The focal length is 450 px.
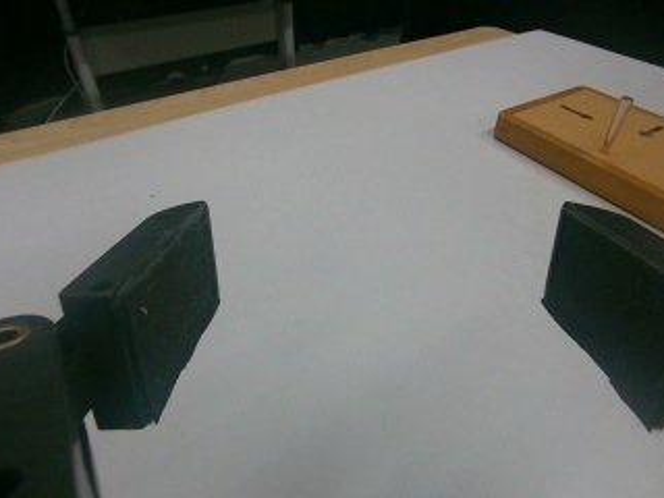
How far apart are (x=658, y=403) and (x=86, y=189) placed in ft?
1.061

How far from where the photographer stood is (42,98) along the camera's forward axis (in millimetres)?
1773

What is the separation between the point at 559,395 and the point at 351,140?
0.801 ft

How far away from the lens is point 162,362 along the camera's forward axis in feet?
0.261

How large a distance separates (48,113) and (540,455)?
208.3 centimetres

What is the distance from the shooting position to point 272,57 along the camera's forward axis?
76.40 inches

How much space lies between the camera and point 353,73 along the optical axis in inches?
19.66

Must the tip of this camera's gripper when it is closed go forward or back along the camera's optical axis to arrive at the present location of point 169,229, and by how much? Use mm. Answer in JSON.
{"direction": "back", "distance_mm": 19}

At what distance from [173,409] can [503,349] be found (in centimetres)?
14.9

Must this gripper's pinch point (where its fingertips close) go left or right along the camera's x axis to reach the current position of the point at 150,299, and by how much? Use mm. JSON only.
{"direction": "left", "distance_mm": 40}

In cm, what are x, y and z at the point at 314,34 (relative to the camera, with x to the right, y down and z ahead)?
(-7.4, -93.0, 195.1)

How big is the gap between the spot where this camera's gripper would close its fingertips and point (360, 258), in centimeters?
15.1

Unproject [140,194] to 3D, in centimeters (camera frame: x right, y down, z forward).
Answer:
(-12.6, -3.6, 30.2)

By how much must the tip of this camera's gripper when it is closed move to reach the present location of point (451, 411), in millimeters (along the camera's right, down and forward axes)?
(40, 73, 79)

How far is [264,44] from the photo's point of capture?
6.418 feet

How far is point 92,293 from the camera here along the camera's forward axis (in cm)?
6.8

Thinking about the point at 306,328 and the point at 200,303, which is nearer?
the point at 200,303

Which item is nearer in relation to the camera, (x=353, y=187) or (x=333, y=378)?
(x=333, y=378)

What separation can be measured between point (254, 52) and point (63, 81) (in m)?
0.786

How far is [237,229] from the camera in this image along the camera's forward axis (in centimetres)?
27.6

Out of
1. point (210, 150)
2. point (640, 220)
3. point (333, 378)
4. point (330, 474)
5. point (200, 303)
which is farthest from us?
point (210, 150)

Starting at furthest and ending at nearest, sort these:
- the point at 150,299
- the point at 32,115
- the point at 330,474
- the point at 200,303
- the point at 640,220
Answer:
the point at 32,115 → the point at 640,220 → the point at 330,474 → the point at 200,303 → the point at 150,299

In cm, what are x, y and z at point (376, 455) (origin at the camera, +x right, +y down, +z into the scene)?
(1.7, 8.0, 17.3)

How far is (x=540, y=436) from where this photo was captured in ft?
0.585

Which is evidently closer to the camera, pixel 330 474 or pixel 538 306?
pixel 330 474

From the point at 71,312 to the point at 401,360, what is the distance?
0.159 m

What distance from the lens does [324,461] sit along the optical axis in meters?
0.171
